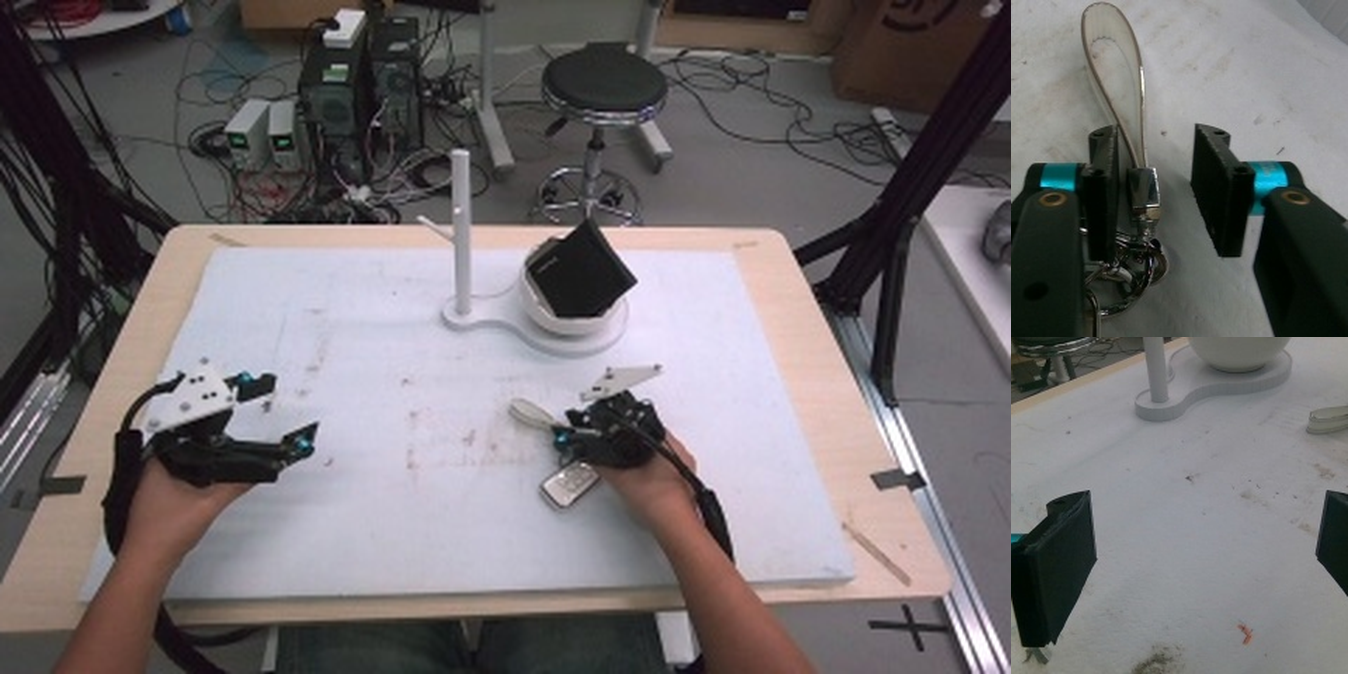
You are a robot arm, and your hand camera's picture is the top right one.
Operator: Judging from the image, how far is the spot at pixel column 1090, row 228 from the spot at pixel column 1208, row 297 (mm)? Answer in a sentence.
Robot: A string stretched from the spot at pixel column 1090, row 228 to the spot at pixel column 1208, row 297 would measure 42 mm.
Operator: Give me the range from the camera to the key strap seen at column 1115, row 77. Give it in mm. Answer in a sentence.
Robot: The distance between the lens and the key strap seen at column 1115, row 77 is 121 mm.
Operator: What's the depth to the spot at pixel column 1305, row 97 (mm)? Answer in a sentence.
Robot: From the lens, the spot at pixel column 1305, row 97 is about 130 mm away.
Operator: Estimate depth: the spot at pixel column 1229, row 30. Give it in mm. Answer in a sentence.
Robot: The spot at pixel column 1229, row 30 has a depth from the camera of 140 mm.
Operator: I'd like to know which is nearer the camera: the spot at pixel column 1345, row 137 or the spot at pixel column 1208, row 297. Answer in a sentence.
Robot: When the spot at pixel column 1345, row 137 and the spot at pixel column 1208, row 297 are compared by distance to the camera, the closer is the spot at pixel column 1208, row 297.
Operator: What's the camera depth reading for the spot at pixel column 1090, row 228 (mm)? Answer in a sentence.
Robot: The estimated depth of the spot at pixel column 1090, row 228 from the camera is 73 mm.
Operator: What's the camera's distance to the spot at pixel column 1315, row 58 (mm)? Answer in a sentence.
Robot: The image puts the spot at pixel column 1315, row 58 at a depth of 139 mm.
